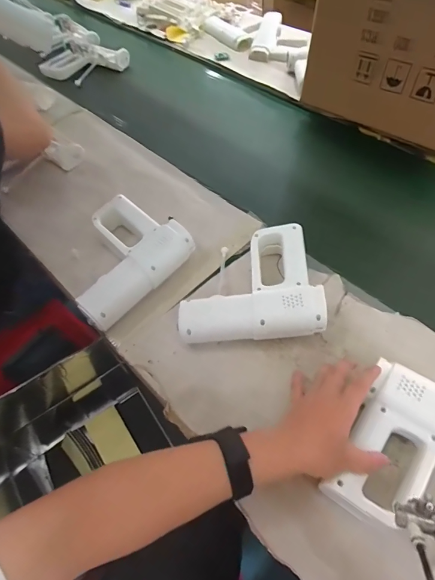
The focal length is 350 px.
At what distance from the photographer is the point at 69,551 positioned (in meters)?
0.294

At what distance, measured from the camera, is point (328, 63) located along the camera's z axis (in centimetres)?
75.7

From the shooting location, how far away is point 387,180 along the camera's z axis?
30.92 inches

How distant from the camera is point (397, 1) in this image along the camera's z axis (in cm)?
61.9

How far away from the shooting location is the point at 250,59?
1.118m

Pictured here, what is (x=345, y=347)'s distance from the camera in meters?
0.512

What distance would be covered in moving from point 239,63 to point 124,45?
417 millimetres

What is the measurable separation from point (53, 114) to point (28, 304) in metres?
0.517

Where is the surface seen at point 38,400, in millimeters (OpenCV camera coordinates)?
(-496, 306, 965)

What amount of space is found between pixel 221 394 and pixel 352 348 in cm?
20.1

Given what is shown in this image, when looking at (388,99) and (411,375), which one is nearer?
(411,375)

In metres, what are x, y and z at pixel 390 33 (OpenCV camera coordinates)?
(0.322, -0.478, 0.650)

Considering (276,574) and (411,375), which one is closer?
(411,375)

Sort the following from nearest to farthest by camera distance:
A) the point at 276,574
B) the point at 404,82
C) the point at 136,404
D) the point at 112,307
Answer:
the point at 112,307, the point at 404,82, the point at 276,574, the point at 136,404

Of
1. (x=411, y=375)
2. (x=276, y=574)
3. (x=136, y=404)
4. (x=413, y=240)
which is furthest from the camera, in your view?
(x=136, y=404)

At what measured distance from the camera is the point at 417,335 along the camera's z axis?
1.659 feet

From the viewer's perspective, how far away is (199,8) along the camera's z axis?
4.247 feet

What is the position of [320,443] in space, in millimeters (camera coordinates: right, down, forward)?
(112, 166, 379)

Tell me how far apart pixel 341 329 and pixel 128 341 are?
13.06 inches

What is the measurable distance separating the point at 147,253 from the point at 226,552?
545 millimetres

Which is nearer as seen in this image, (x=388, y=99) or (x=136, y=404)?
(x=388, y=99)

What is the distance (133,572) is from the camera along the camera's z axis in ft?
1.955

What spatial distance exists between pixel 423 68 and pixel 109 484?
2.701ft
